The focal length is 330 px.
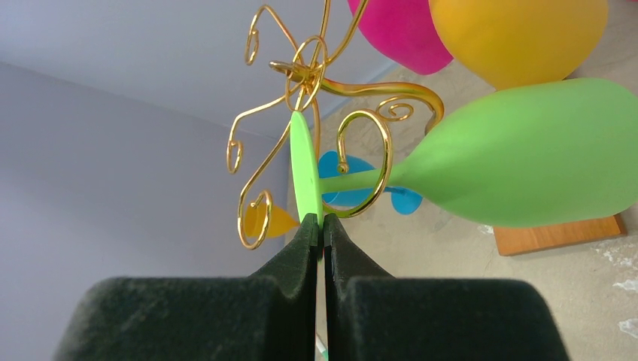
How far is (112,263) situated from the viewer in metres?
0.73

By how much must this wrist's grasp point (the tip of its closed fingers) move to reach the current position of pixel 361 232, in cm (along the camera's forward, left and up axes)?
(50.5, -7.4, -7.9)

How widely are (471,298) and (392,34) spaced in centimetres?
28.7

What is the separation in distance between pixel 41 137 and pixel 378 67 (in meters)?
0.76

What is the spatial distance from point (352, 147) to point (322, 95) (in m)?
0.17

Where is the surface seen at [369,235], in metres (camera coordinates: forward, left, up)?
(0.632, -0.086, -0.096)

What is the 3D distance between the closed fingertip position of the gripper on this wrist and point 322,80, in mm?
111

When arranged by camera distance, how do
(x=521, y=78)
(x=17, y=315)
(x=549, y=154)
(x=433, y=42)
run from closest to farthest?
(x=549, y=154) < (x=521, y=78) < (x=433, y=42) < (x=17, y=315)

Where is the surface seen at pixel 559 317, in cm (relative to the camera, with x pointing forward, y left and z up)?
(34.6, -25.1, -14.1)

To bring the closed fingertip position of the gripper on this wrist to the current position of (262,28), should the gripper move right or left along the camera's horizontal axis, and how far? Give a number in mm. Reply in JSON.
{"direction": "left", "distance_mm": 115}

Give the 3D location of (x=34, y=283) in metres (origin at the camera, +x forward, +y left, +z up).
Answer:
(0.655, 0.589, -0.197)

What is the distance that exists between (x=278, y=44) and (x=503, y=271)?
0.56 m

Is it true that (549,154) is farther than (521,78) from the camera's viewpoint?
No

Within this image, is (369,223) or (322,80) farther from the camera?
(369,223)

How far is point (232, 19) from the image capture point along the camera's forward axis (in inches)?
23.15

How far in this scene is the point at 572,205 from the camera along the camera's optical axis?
0.15 metres

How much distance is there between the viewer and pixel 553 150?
5.51 inches

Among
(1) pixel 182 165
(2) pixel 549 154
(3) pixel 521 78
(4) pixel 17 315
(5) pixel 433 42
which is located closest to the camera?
(2) pixel 549 154

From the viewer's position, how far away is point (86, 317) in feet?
0.10

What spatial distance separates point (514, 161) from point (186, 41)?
0.68 metres

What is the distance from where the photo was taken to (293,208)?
0.94 meters

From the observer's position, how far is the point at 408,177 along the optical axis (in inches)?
6.51

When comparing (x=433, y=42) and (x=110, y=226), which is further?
(x=110, y=226)

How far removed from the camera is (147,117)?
0.85 metres

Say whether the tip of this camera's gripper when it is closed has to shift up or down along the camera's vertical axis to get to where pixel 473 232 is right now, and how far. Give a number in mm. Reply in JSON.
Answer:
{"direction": "down", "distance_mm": 49}

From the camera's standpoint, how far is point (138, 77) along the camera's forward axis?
0.76 meters

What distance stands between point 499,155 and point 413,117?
463 mm
